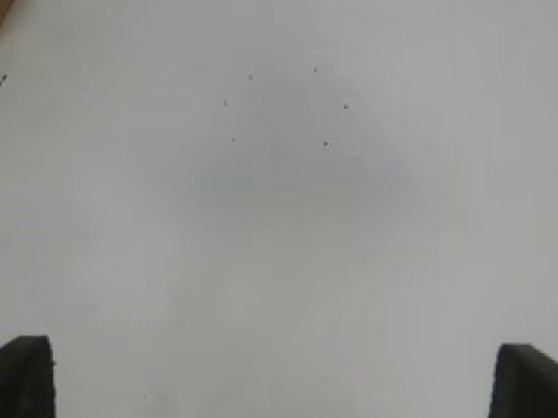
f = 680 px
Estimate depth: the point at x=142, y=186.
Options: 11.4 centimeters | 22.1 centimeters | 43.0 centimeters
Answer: 43.0 centimeters
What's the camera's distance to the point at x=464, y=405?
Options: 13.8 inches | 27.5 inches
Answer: 13.8 inches
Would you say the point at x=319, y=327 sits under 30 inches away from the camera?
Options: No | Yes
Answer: Yes
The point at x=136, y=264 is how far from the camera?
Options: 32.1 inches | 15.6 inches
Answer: 15.6 inches
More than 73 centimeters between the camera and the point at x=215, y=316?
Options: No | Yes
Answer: No
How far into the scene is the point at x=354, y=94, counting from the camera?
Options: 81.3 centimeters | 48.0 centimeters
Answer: 48.0 centimeters
